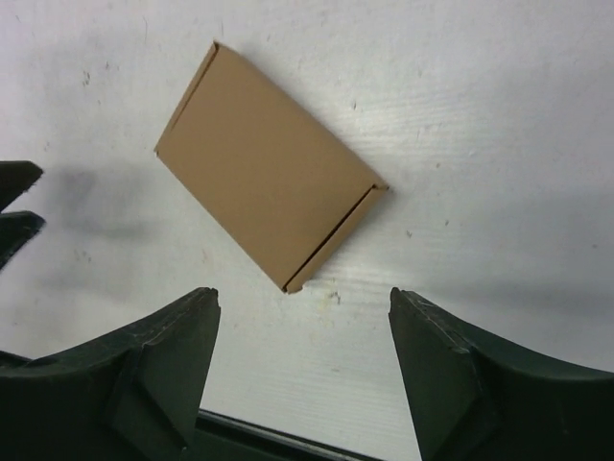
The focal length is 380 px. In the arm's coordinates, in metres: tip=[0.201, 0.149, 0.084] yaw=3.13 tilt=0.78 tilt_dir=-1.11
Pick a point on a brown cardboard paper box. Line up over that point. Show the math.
Brown cardboard paper box: at (286, 189)
Where the gripper would land: (359, 236)
Error right in the picture ≈ -0.034 m
Error up in the picture ≈ 0.029 m
Picture right, in the arm's axes = (cos(yaw), sin(yaw)) = (cos(3.13), sin(3.13)) = (-1.000, 0.012)
Picture up, in the arm's axes = (-sin(yaw), cos(yaw)) = (-0.012, -1.000)
Move = error right * picture right + error up * picture up = -0.034 * (-1.000, 0.012) + 0.029 * (-0.012, -1.000) = (0.034, -0.029) m
New position = tip + move = (0.201, 0.149) + (0.034, -0.029) = (0.235, 0.120) m
Length of the move = sqrt(0.034^2 + (-0.029)^2) = 0.045 m
Lined up before moving (within 0.02 m)? 0.045 >= 0.02, so no
